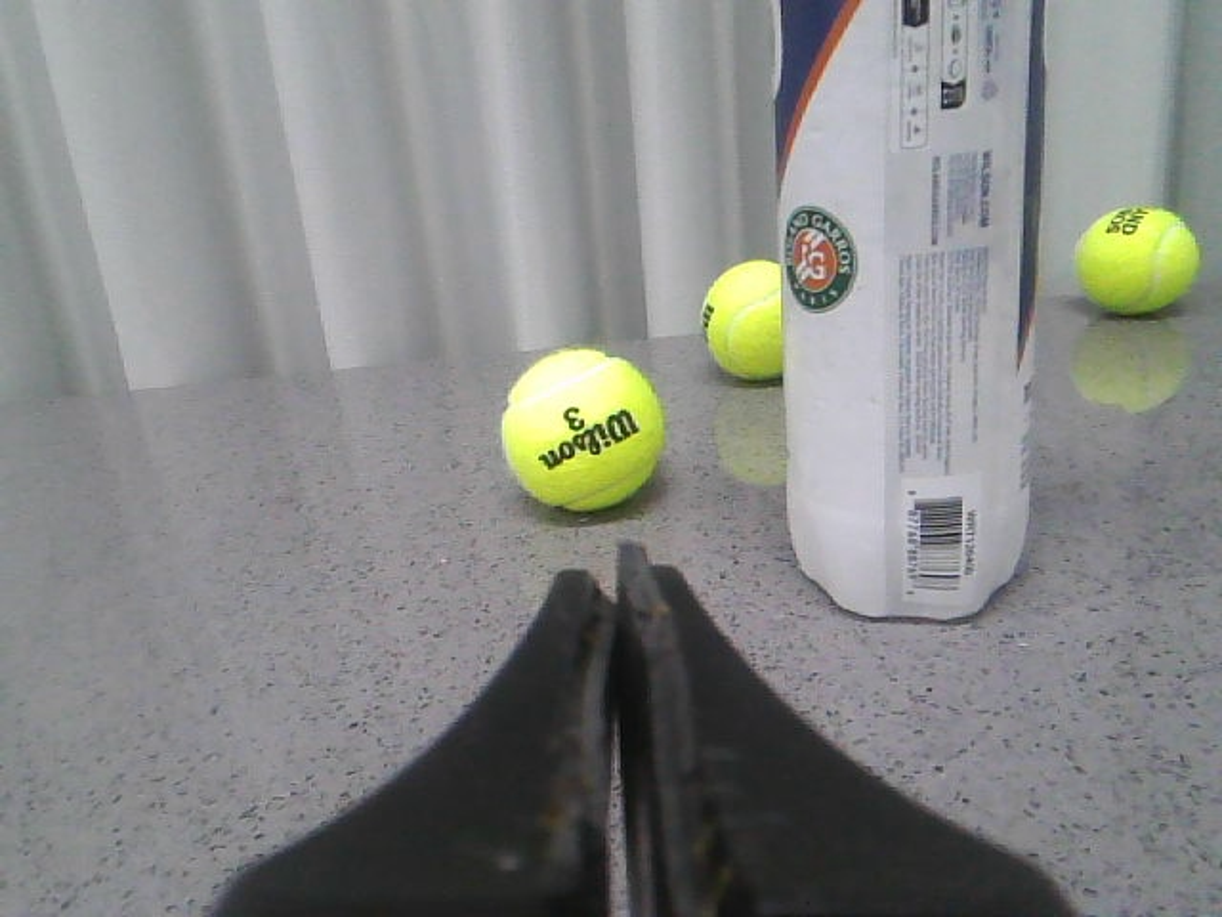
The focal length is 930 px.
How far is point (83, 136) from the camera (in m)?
0.610
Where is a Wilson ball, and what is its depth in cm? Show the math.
Pixel: (583, 430)
Edge pixels: (583, 348), (583, 511)
Size in the image = 511 - 348 = 163 px
Physical size ≈ 6.7 cm
Distance = focal length × physical size / size in the image = 930 × 6.7 / 163 = 38.2 cm
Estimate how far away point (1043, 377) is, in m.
0.501
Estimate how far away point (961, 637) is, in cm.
28.6
